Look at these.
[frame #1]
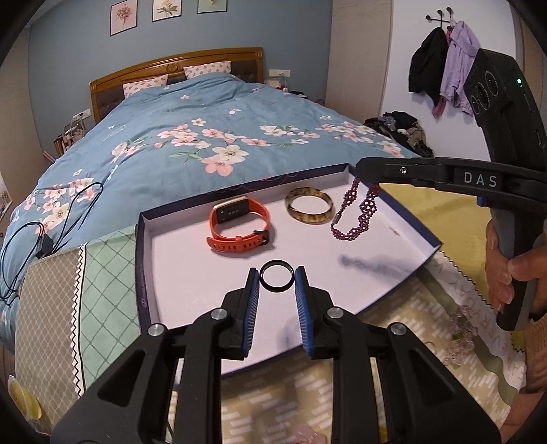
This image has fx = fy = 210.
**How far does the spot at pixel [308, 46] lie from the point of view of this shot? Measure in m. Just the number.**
1.799

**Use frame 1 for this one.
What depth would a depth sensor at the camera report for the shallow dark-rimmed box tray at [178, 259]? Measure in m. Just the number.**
0.199

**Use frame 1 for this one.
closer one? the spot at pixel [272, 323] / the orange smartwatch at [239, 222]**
spot at pixel [272, 323]

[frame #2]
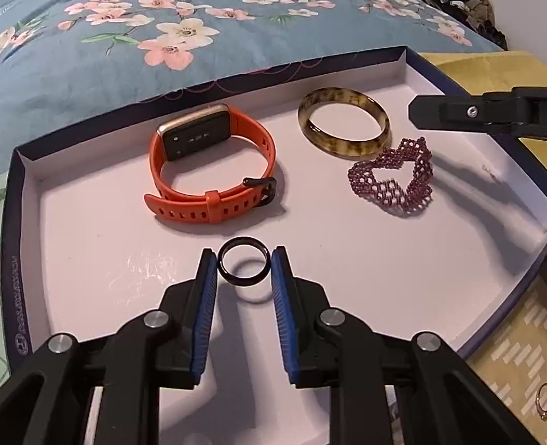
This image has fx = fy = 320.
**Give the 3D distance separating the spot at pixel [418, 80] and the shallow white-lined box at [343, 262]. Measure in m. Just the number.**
0.179

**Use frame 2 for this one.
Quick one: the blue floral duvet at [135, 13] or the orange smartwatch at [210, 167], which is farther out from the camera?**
blue floral duvet

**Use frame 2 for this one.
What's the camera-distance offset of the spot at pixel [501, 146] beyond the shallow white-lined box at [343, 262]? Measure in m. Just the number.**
0.034

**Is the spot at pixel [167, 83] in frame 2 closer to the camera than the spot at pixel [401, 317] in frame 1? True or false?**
false

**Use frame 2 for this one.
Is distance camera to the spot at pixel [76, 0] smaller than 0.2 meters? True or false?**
false

